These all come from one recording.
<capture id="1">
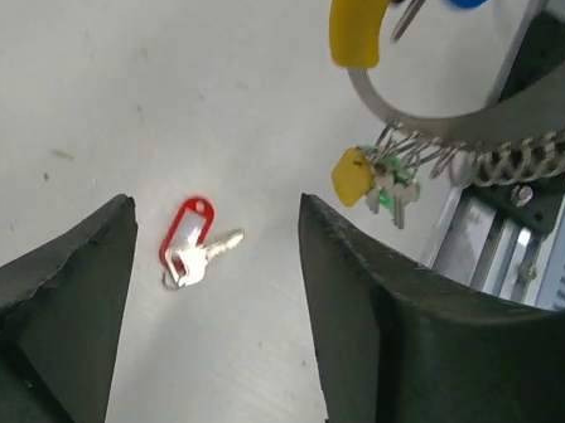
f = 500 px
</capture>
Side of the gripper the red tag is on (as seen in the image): left
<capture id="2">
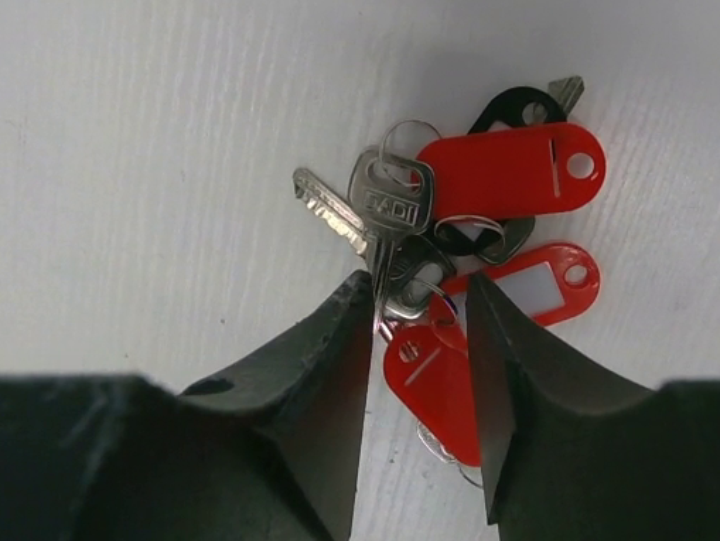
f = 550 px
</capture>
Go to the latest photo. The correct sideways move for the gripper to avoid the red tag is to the left.
